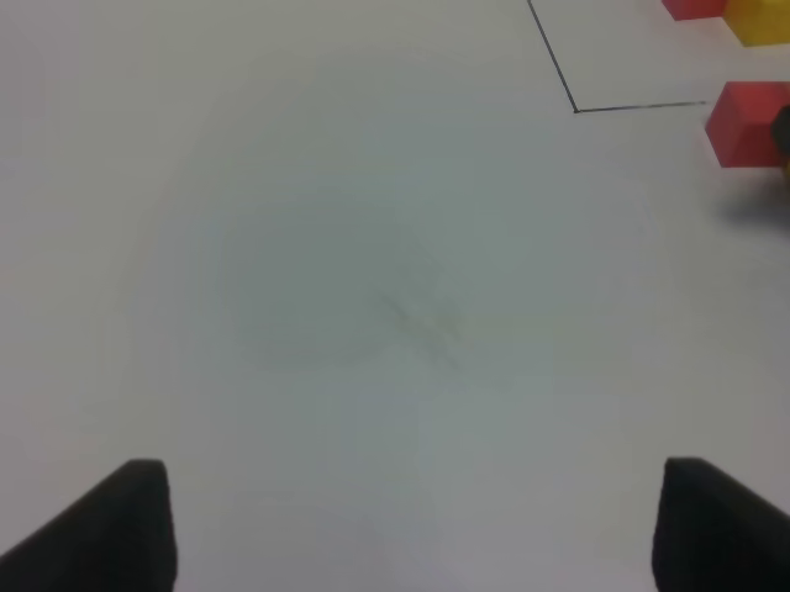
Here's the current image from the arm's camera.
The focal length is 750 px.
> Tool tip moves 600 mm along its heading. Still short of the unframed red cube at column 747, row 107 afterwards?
No
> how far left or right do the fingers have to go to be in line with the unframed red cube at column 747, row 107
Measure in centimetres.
Right by 21.2 cm
